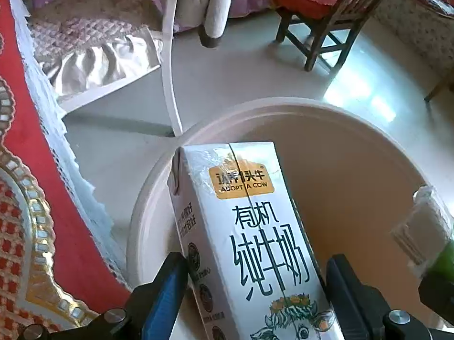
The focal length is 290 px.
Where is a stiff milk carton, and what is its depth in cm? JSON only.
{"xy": [261, 269], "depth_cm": 10.4}
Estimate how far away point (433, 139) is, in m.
1.31
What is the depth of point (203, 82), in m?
1.14
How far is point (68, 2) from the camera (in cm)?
60.3
